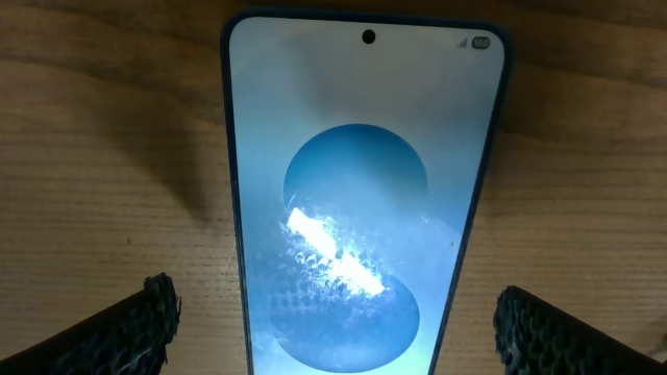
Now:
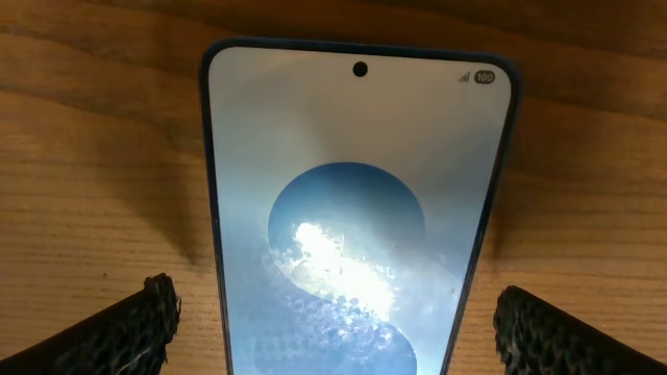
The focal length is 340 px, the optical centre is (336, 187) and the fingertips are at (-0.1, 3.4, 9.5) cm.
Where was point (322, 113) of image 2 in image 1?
[333, 78]
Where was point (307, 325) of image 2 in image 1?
[319, 280]
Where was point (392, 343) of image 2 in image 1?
[397, 295]
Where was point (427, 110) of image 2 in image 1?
[429, 75]
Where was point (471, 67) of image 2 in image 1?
[469, 33]
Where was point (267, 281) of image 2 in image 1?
[282, 239]
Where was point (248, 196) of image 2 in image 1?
[265, 159]
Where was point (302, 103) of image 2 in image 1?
[315, 70]
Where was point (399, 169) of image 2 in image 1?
[404, 130]
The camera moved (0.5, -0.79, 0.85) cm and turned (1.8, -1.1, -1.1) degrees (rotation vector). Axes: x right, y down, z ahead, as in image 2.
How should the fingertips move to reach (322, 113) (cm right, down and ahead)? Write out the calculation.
In image 1: (333, 78)
Lens distortion: small
With the camera's turn undone = (333, 78) rotated by (-1.8, 1.1, 1.1) degrees = (341, 90)
Parallax in y = 90 - 113 = -23 px
Pixels from centre = 90 - 187 = -97 px
Depth = (focal length × move down - pixels from centre × move ahead) / parallax = (340 × (-0.79) - (-97) × 0.85) / (-23) = (-268.6 - (-82.45)) / (-23) = -186.15 / (-23) = 8.1 cm
Right of the camera = (x - centre x) × depth / focal length = (322 - 336) × 8.1 / 340 = -0.3 cm
Down from the camera = (y - centre y) × depth / focal length = (113 - 187) × 8.1 / 340 = -1.8 cm
From the fingertips = (right, down, depth) - fingertips = (-0.3, -1.8, 8.1) - (-0.1, 3.4, 9.5) = (-0.2, -5.2, -1.4) cm
Would the fingertips close on that exact spot? no
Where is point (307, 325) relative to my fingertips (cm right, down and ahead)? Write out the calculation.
In image 1: (319, 280)
Lens distortion: small
With the camera's turn undone = (319, 280) rotated by (-1.8, 1.1, 1.1) degrees = (324, 291)
Parallax in y = 291 - 325 = -34 px
Pixels from centre = 291 - 187 = 104 px
Depth = (focal length × move down - pixels from centre × move ahead) / parallax = (340 × (-0.79) - 104 × 0.85) / (-34) = (-268.6 - 88.4) / (-34) = -357 / (-34) = 10.5 cm
Right of the camera = (x - centre x) × depth / focal length = (307 - 336) × 10.5 / 340 = -0.9 cm
Down from the camera = (y - centre y) × depth / focal length = (325 - 187) × 10.5 / 340 = 4.3 cm
From the fingertips = (right, down, depth) - fingertips = (-0.9, 4.3, 10.5) - (-0.1, 3.4, 9.5) = (-0.8, 0.9, 1.0) cm
Would the fingertips close on that exact spot? maybe
